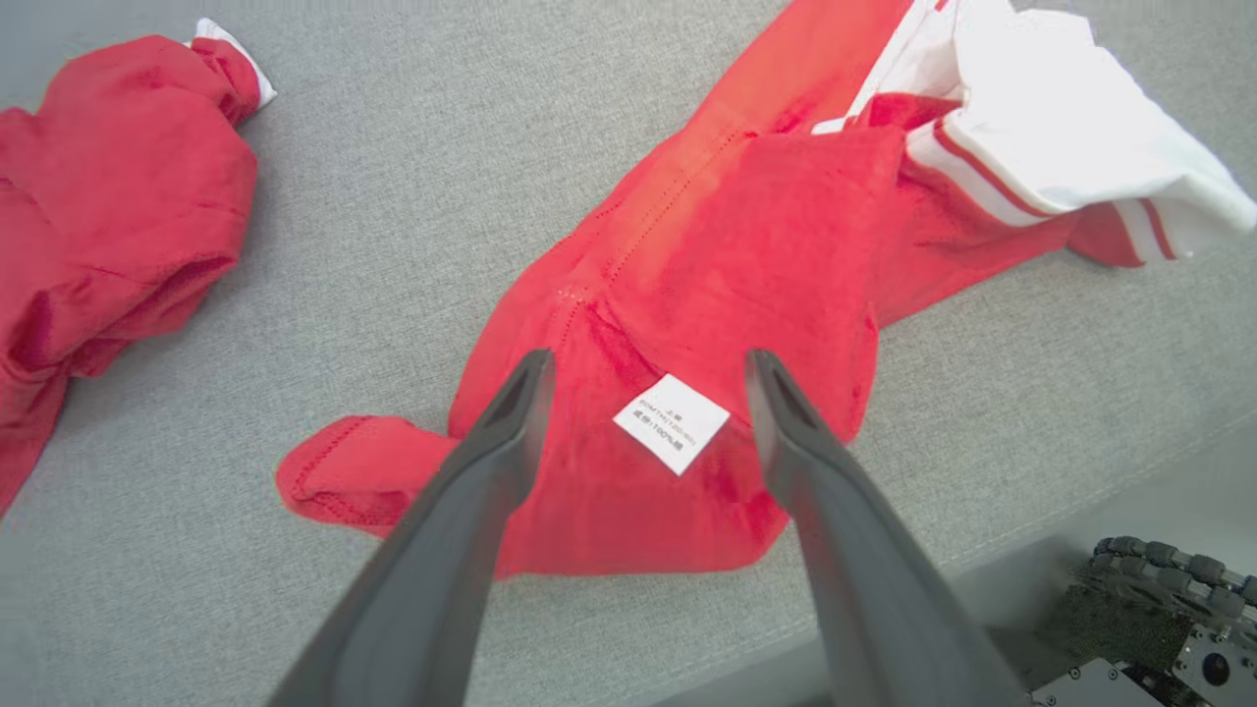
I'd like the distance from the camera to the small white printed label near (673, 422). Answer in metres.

0.150m.

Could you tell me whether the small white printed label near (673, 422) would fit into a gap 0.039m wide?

Yes.

